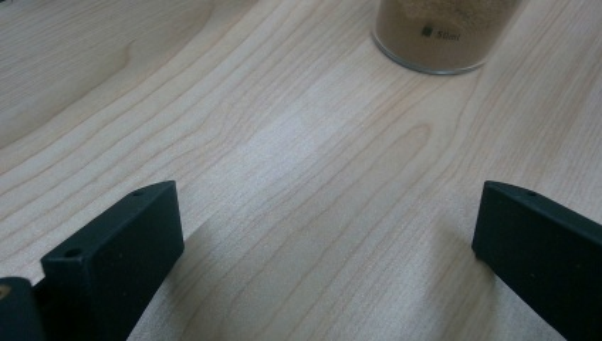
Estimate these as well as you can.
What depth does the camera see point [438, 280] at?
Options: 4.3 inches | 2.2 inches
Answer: 4.3 inches
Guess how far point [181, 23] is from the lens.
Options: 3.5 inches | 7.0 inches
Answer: 7.0 inches
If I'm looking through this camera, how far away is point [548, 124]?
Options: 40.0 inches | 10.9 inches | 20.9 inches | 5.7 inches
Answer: 5.7 inches
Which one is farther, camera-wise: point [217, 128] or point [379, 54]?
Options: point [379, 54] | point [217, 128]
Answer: point [379, 54]
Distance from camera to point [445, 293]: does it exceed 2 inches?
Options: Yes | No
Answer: Yes
